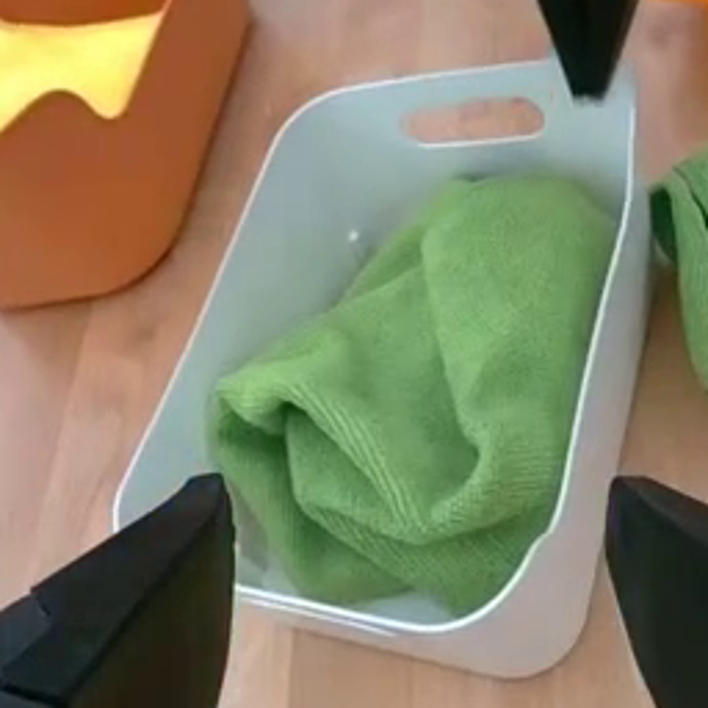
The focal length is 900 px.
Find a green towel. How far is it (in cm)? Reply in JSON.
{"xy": [394, 421], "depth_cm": 27.0}
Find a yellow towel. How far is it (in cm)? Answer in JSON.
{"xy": [12, 62], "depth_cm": 50.9}
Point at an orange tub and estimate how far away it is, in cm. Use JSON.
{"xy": [42, 219], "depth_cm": 42.7}
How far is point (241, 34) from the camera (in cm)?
55.2
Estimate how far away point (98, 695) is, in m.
0.064
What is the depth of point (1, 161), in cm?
39.4
